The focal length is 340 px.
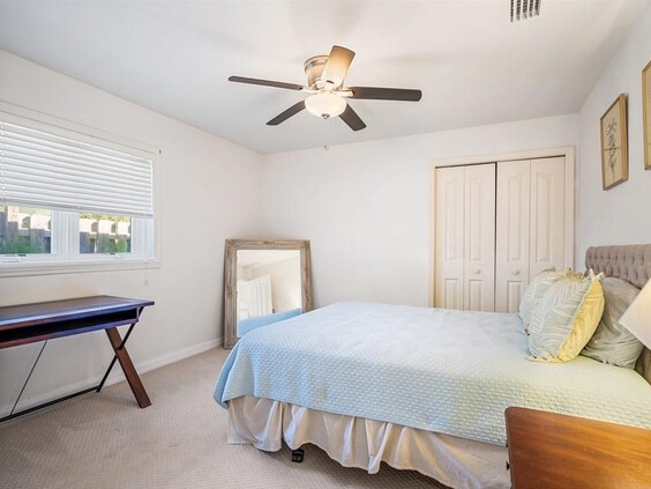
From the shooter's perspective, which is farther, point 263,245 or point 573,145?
point 263,245

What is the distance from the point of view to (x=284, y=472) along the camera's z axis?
182cm

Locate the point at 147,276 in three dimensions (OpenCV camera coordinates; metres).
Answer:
(-1.66, 0.30, 3.23)

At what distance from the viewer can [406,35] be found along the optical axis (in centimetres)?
196

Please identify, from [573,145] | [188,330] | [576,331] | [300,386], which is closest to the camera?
[576,331]

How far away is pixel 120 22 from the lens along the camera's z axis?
6.43ft

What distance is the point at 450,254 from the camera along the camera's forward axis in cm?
360

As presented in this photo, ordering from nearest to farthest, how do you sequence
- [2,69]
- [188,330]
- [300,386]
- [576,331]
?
[576,331] < [300,386] < [2,69] < [188,330]

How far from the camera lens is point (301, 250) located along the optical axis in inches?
169

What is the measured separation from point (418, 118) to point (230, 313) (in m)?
2.97

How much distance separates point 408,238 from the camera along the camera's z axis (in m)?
3.79

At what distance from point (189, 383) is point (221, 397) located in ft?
3.60

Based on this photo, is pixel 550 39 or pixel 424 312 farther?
pixel 424 312

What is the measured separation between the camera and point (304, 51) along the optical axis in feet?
7.08

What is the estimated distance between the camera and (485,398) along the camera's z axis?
1.42 metres

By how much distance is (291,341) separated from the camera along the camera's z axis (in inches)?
77.1

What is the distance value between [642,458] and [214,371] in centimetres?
312

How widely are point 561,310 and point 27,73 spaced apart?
3.62 metres

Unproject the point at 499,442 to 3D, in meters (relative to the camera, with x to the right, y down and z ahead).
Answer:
(0.74, 0.84, 1.38)

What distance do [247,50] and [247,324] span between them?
9.39ft

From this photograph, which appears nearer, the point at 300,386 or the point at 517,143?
the point at 300,386

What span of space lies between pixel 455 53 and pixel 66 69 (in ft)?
9.04

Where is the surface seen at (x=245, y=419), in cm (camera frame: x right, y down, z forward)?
(-48, 104, 203)
